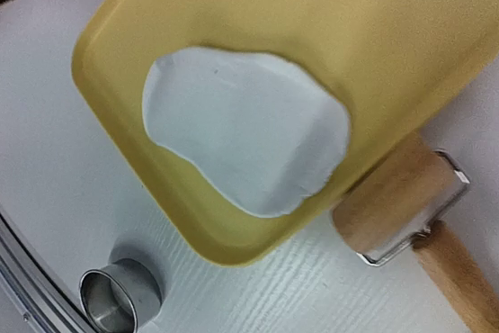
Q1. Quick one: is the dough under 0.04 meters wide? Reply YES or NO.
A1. NO

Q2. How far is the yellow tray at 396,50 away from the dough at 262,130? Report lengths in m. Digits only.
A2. 0.091

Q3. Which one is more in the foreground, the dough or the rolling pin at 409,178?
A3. rolling pin

